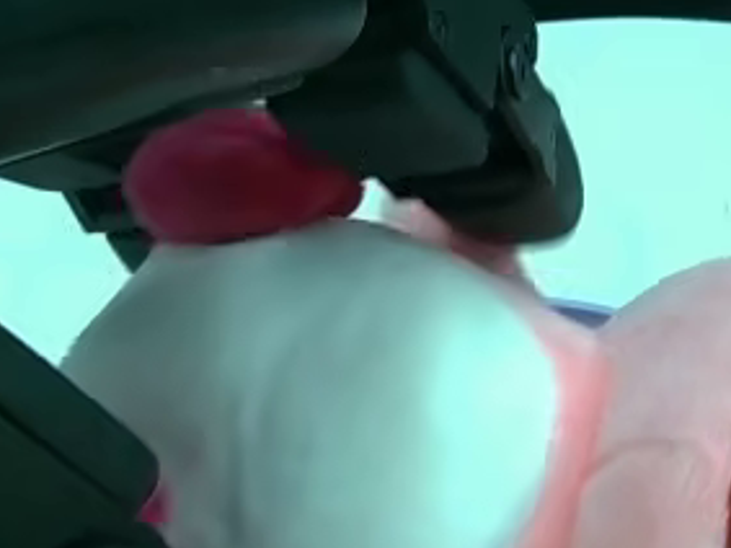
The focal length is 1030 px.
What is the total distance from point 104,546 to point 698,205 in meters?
0.302

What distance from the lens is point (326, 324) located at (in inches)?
5.31

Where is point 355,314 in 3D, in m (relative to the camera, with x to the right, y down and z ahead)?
(-0.001, 0.005, 0.135)

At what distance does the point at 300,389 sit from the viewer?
130 millimetres

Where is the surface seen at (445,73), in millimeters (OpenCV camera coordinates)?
(11, -26, 137)

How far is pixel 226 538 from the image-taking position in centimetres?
12.4

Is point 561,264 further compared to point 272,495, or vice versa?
point 561,264

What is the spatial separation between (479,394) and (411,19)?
0.049 metres

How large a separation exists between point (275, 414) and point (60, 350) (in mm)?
168

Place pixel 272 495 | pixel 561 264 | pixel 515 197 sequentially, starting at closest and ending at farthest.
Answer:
pixel 272 495, pixel 515 197, pixel 561 264

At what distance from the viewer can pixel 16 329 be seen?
0.938 feet

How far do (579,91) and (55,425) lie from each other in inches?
13.94

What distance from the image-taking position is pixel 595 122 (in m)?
0.401

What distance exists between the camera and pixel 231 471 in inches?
4.99

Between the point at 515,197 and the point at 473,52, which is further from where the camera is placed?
the point at 515,197

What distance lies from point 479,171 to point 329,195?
1.06 inches

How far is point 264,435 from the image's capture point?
5.03 inches

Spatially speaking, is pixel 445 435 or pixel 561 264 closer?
pixel 445 435

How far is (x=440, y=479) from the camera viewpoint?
12.7cm

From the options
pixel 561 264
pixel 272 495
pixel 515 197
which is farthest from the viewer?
pixel 561 264

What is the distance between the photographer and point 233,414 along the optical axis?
0.425ft

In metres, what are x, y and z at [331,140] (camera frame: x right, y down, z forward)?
(-0.005, -0.019, 0.146)
